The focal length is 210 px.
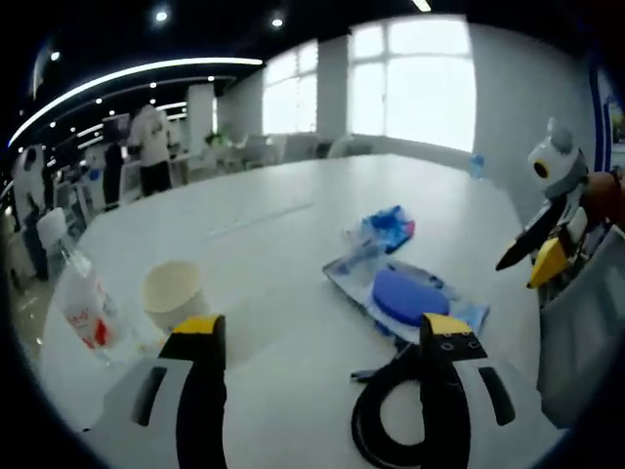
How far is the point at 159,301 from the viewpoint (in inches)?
5.10

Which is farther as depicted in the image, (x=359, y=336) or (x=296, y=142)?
(x=296, y=142)

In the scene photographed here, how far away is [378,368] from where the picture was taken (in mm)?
157

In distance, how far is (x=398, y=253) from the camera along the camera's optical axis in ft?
1.111

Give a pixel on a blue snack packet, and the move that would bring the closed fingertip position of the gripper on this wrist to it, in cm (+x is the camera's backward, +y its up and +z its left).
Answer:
[386, 227], offset (-26.8, 5.5, -13.0)

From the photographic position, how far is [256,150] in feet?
8.821

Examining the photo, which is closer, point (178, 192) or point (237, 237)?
point (237, 237)

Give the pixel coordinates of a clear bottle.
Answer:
(83, 305)

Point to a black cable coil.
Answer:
(386,425)

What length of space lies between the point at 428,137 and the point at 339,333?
2.438m

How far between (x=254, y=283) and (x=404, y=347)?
0.663 ft

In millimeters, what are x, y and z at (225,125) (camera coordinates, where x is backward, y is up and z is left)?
(-5421, 3247, 3002)

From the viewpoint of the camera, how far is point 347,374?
154 millimetres

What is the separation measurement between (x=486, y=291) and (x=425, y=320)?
0.813 ft

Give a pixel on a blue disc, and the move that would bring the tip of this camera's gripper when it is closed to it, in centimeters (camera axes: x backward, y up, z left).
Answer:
(405,293), offset (-10.9, -2.9, -10.8)

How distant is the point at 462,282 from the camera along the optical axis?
25.7cm

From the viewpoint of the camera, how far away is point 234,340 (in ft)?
0.595

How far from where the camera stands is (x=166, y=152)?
67.88 inches

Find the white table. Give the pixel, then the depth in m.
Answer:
[293,195], 0.609 m

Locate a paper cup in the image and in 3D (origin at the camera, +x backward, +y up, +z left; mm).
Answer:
(174, 293), at (-140, -56, 127)

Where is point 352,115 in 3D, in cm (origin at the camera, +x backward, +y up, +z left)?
(-258.0, 158.9, -43.6)

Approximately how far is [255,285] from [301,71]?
3883mm

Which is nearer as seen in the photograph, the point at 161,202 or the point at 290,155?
the point at 161,202
